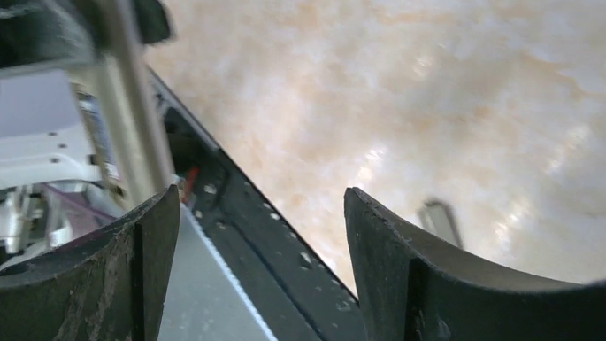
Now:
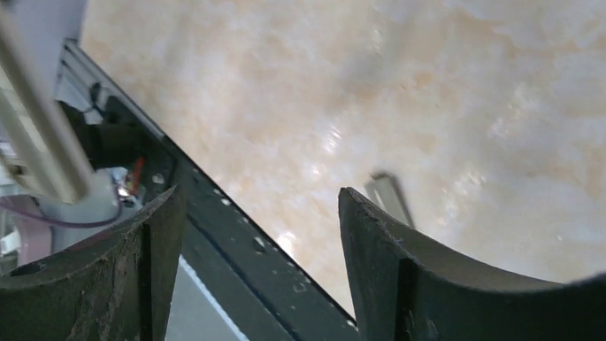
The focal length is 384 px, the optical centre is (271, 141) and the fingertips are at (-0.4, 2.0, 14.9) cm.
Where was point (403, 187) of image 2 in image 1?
[457, 216]
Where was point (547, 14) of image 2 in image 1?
out of view
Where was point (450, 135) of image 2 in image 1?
[508, 169]
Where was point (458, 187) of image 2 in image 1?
[513, 221]
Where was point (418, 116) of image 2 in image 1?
[476, 149]
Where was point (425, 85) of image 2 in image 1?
[485, 120]
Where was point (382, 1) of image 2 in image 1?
[446, 37]
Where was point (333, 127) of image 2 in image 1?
[388, 153]
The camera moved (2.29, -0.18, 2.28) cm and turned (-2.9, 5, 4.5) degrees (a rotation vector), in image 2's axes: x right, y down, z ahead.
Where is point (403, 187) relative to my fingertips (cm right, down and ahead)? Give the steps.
Same point in image 1: (457, 216)
Lens distortion: small, but there's too little parallax to triangulate reliably
Depth by eye: about 30.4 cm
Right of the camera = (x - centre x) * depth / focal length = (403 - 271) * 30.4 / 384 = 10.4 cm
Down from the camera = (y - centre y) * depth / focal length = (187 - 141) * 30.4 / 384 = 3.6 cm
Offset = (right, down, depth) - fingertips = (10.4, 3.6, 30.4) - (-0.4, 2.0, 14.9) = (10.8, 1.6, 15.5) cm
Would the fingertips close on that exact spot? no
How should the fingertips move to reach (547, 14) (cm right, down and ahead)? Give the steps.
Same point in image 1: out of view, so can't triangulate
Depth by eye: about 23.8 cm
Right of the camera: about 17.3 cm
Down from the camera: about -8.0 cm
Offset = (right, down, depth) - fingertips = (17.3, -8.0, 23.8) - (-0.4, 2.0, 14.9) = (17.7, -10.0, 8.9) cm
Would the fingertips close on that exact spot? no
